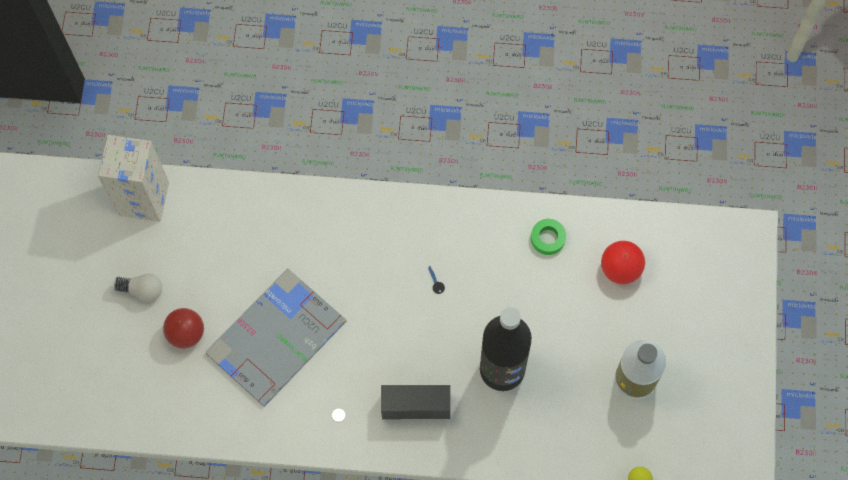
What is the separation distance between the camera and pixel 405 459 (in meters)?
2.607

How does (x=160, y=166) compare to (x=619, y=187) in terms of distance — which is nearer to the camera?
(x=160, y=166)

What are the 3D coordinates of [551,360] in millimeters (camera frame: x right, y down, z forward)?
(212, 200, 2661)

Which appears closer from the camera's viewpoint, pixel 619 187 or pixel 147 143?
pixel 147 143

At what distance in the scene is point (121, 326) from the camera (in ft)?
8.812

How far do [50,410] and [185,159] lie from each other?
1104mm

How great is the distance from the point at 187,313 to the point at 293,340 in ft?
0.593

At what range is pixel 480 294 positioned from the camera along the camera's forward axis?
8.860 feet

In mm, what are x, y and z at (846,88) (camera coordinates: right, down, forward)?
(972, -349, 3685)

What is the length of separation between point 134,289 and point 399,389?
18.80 inches

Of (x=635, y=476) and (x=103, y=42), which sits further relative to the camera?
(x=103, y=42)

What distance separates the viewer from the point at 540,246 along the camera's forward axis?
2.708 metres

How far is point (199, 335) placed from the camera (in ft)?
8.651

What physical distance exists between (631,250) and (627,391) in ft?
0.769

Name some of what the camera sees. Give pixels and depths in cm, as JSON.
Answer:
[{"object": "bottle", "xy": [640, 369], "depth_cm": 251.8}, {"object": "box", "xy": [133, 177], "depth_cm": 257.6}]

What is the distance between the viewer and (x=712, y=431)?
8.594 ft

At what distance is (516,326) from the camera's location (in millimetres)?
2380

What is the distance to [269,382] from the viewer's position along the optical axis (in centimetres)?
264.1
